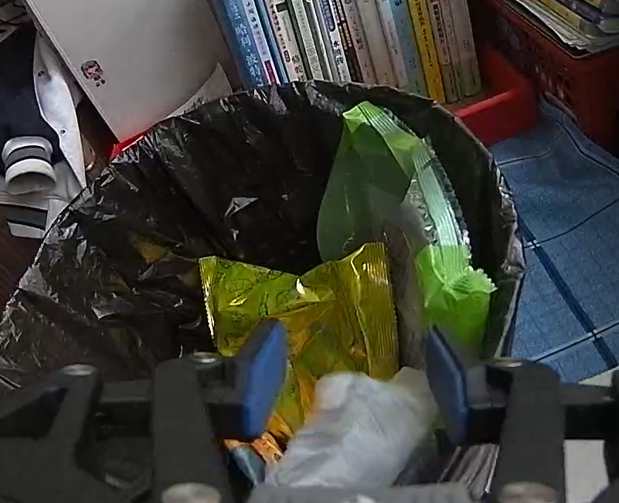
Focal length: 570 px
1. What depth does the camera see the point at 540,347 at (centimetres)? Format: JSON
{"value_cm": 41.2}
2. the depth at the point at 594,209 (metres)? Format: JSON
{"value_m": 0.461}
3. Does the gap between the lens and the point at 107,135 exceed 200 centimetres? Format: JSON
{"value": false}
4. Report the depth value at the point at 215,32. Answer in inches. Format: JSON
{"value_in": 27.7}
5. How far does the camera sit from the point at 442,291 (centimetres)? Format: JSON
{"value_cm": 20.3}
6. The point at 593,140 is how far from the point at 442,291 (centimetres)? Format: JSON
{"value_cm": 35.4}
